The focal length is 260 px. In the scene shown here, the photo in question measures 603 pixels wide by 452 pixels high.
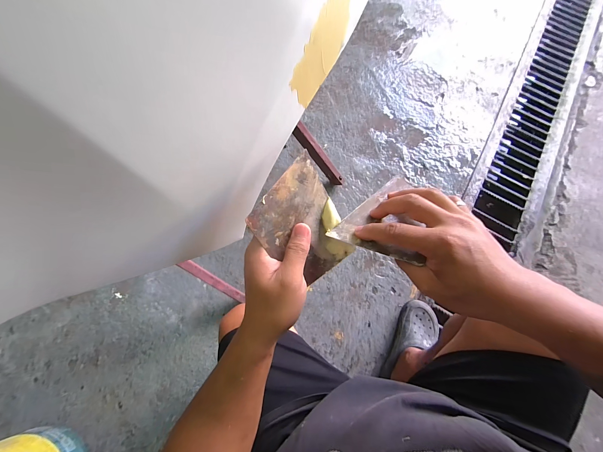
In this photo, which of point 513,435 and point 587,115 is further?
point 587,115

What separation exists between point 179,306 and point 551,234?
1356 millimetres

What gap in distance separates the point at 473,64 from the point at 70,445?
6.781 ft

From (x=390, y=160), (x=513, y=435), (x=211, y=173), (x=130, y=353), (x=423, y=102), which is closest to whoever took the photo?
(x=211, y=173)

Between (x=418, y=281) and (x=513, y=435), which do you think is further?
(x=513, y=435)

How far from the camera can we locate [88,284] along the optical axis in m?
0.23

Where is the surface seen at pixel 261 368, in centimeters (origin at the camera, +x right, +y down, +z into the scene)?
(-4.5, 16.1, 28.8)

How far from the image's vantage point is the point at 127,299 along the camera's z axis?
853mm

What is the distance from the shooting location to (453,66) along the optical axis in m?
1.22

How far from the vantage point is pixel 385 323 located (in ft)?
2.71

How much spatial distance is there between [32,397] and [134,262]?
38.36 inches

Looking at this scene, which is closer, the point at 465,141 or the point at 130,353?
the point at 130,353

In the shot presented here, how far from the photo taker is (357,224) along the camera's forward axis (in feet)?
0.99

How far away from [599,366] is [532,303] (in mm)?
83

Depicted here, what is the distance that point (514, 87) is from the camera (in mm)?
1195

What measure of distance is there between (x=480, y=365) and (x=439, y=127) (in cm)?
96.0

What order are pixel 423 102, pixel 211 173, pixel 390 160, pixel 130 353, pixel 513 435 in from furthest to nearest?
1. pixel 423 102
2. pixel 390 160
3. pixel 130 353
4. pixel 513 435
5. pixel 211 173

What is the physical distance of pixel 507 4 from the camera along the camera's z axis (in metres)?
1.42

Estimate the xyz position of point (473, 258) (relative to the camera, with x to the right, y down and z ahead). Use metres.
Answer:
(0.150, 0.028, 0.223)

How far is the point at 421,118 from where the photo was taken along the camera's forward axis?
3.587 ft

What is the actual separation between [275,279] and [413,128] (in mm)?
1074

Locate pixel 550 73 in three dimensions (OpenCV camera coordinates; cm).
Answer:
(123.0, -75.3, 126.0)

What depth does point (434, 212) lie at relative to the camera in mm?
248
